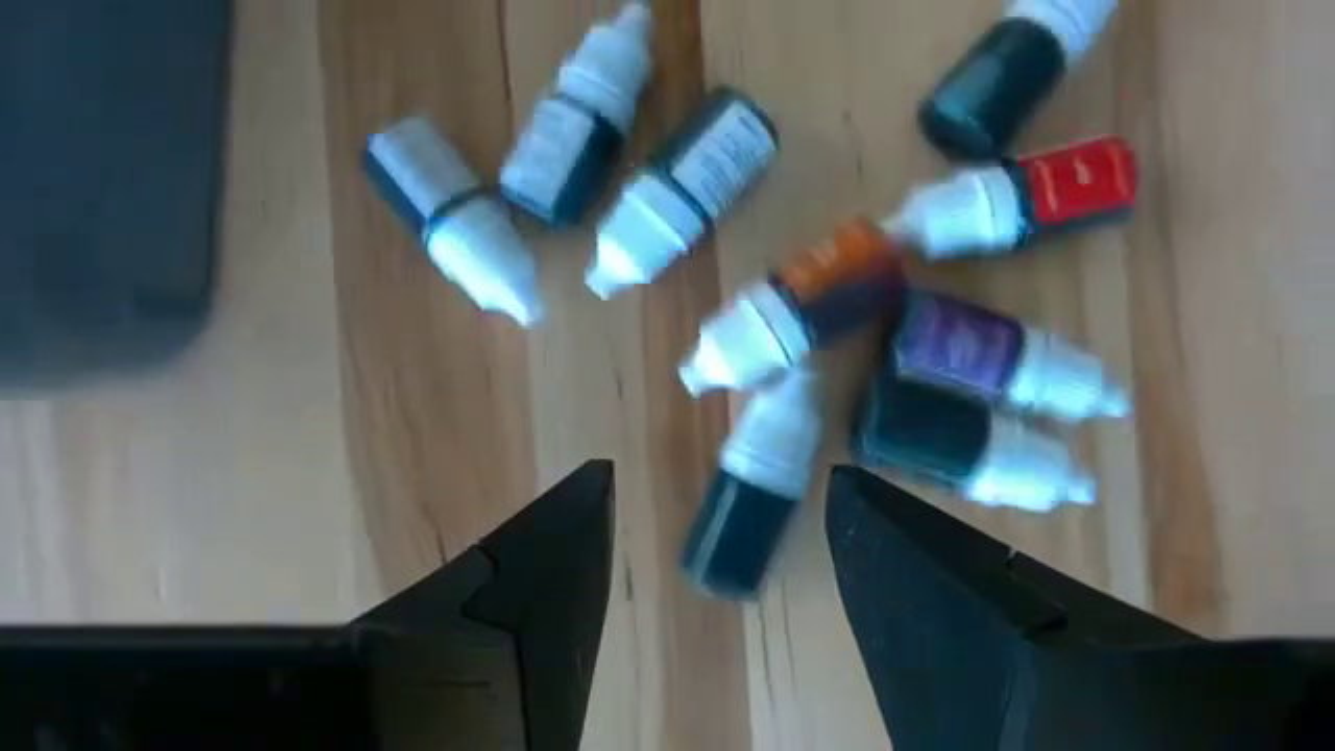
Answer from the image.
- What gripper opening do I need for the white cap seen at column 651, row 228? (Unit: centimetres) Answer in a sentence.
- The white cap seen at column 651, row 228 is approximately 1.5cm in width.
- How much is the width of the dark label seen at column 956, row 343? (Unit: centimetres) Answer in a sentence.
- From the image, the width of the dark label seen at column 956, row 343 is estimated at 2.3cm.
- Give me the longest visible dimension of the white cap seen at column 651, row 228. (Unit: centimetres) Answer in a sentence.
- The true length of the white cap seen at column 651, row 228, not its pixel size, is 2.6cm.
